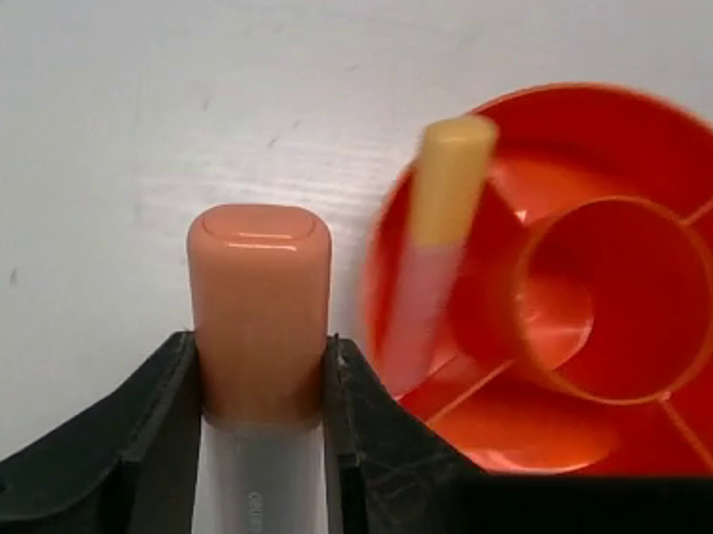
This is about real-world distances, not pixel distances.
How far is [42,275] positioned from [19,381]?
0.05m

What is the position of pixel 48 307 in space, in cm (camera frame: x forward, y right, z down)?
(32.7, -14.0, 1.9)

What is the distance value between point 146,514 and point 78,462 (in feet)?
0.04

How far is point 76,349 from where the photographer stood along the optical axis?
1.072 ft

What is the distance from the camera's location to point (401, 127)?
34.8 centimetres

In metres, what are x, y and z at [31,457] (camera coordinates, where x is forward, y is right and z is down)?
(0.084, -0.038, 0.022)

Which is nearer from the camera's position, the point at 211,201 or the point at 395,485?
the point at 395,485

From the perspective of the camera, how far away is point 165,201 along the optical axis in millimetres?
336

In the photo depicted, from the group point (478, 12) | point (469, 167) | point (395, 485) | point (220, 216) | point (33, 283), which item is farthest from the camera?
point (478, 12)

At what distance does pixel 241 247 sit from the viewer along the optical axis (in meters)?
0.12

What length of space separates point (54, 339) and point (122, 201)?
2.76 inches

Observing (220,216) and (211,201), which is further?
(211,201)

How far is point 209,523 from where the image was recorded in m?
0.33

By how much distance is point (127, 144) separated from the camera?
0.34m

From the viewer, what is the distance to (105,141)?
1.100ft

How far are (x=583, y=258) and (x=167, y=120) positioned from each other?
191 millimetres

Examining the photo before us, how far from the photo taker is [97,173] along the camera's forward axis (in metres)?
0.33

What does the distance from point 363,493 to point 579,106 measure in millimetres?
224

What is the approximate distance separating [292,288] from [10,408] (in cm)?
25.0

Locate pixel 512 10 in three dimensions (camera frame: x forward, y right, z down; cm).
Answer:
(35.8, 7.3, -12.1)

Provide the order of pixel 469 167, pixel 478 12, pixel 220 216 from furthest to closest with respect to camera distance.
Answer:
pixel 478 12, pixel 469 167, pixel 220 216

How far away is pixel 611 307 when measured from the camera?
0.31 meters

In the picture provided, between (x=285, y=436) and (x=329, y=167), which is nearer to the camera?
(x=285, y=436)
